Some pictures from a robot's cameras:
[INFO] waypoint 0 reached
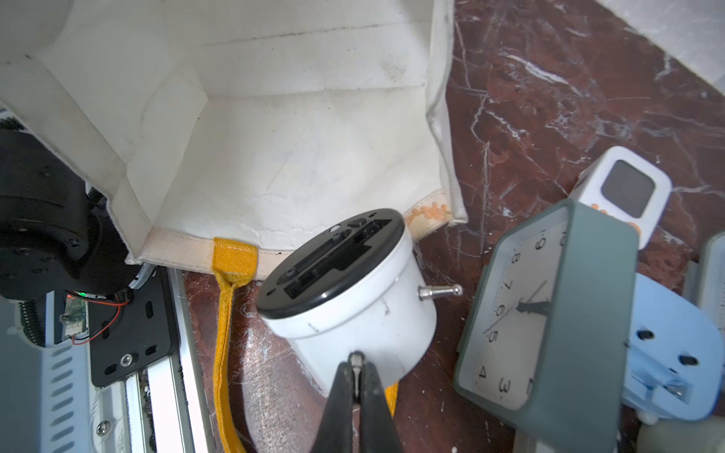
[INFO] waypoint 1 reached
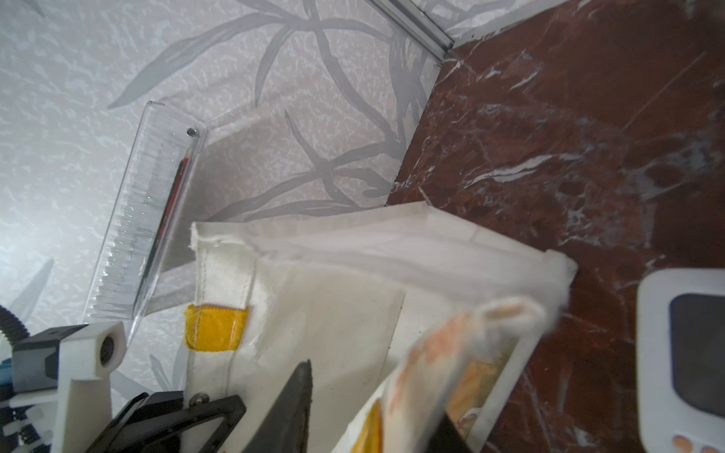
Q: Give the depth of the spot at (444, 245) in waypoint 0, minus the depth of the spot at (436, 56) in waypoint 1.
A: -22cm
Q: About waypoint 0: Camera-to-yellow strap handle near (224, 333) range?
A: about 23cm
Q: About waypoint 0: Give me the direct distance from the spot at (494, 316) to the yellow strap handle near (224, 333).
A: about 24cm
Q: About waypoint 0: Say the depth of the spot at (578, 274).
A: about 15cm
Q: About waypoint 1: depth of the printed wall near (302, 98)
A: about 45cm
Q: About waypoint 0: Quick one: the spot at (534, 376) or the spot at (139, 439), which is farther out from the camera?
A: the spot at (139, 439)
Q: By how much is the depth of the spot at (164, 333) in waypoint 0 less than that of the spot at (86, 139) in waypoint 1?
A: 13cm
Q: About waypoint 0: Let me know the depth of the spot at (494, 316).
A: about 22cm
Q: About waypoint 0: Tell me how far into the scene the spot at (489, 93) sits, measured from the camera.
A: about 35cm
